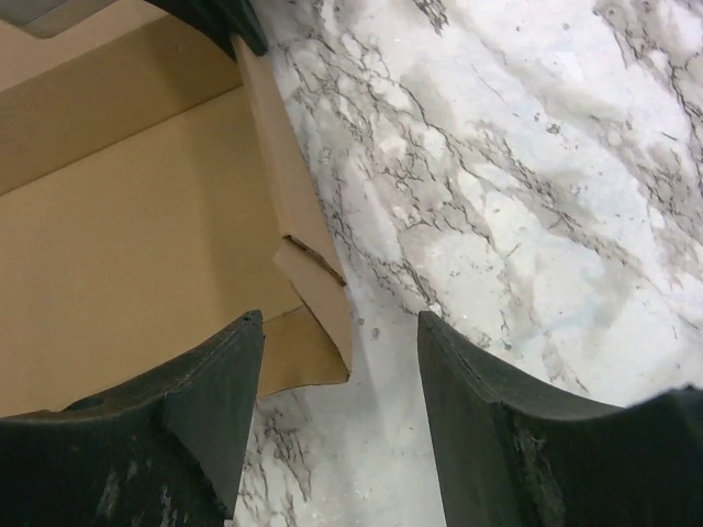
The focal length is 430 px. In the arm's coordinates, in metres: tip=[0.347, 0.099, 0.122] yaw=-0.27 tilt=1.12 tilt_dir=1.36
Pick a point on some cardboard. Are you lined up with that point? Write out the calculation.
Cardboard: at (162, 216)
Going straight down, the gripper lands at: (371, 345)
Gap right in the image ≈ -0.141 m
Gap up in the image ≈ 0.089 m
Image right, in the arm's axes = (cos(yaw), sin(yaw)) = (cos(-0.27), sin(-0.27)) = (0.964, -0.267)
Image up, in the arm's axes = (-sin(yaw), cos(yaw)) = (0.267, 0.964)
Move = gap right · image right + gap up · image up = -0.141 · (0.964, -0.267) + 0.089 · (0.267, 0.964) = (-0.112, 0.123) m
Goal = tip + move = (0.347, 0.099) + (-0.112, 0.123) = (0.235, 0.222) m
Length of the move = √((-0.112)² + 0.123²) = 0.166 m
Lined up (within 0.02 m)? 0.166 ≥ 0.02, so no
